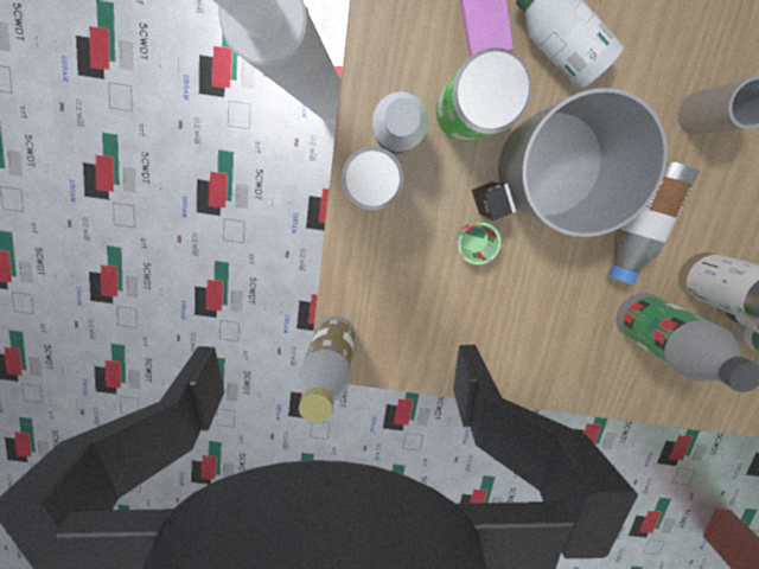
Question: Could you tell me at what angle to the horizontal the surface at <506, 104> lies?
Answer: approximately 0°

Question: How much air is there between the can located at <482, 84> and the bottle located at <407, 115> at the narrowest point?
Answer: approximately 1.9 centimetres

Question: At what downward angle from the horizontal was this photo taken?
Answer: approximately 74°

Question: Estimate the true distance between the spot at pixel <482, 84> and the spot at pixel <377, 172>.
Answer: approximately 11.1 centimetres

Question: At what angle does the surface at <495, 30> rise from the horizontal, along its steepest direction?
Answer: approximately 0°

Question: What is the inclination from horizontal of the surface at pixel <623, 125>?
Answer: approximately 87°

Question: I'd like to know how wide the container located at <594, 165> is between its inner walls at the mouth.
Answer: approximately 12.3 centimetres

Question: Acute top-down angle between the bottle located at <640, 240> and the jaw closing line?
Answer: approximately 74°

